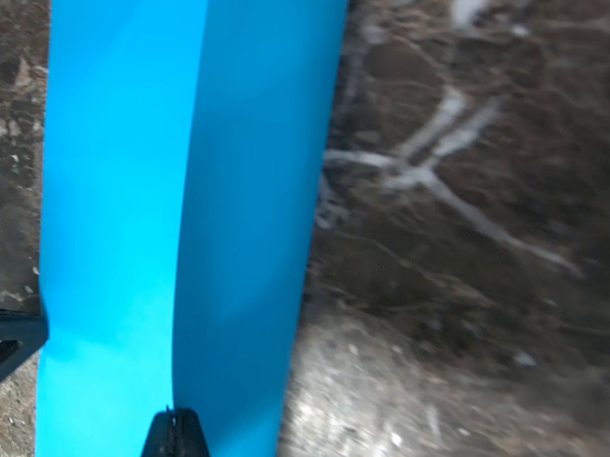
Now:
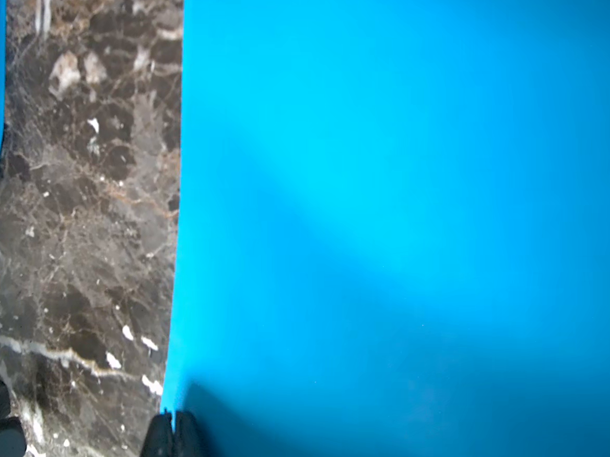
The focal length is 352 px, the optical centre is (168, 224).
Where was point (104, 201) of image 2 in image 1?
[21, 199]
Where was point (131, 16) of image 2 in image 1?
[31, 104]
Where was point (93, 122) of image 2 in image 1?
[14, 156]
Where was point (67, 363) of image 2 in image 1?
[3, 299]
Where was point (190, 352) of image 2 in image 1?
[62, 270]
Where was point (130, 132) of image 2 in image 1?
[33, 162]
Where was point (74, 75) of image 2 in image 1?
[4, 131]
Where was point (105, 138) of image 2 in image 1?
[21, 165]
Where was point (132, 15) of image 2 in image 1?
[31, 103]
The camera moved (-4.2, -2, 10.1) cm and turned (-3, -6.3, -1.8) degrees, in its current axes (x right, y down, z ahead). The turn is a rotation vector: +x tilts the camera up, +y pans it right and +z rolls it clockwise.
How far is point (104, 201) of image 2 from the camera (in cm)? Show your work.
In image 1: (21, 199)
Lens distortion: small
Corrected for the turn = (21, 199) rotated by (3, 6.3, 1.8) degrees = (65, 178)
Parallax in x = 65 − 104 = -39 px
Pixels from centre = 65 − 168 = -103 px
Depth = (focal length × move right − pixels from centre × move ahead) / parallax = (352 × (-4.2) − (-103) × 10.1) / (-39) = (-1478.4 − (-1040.3)) / (-39) = -438.1 / (-39) = 11.2 cm
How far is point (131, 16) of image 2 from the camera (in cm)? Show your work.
In image 1: (31, 104)
Lens distortion: small, but non-square pixels can throw off triangulation
Depth ≈ 10.0 cm
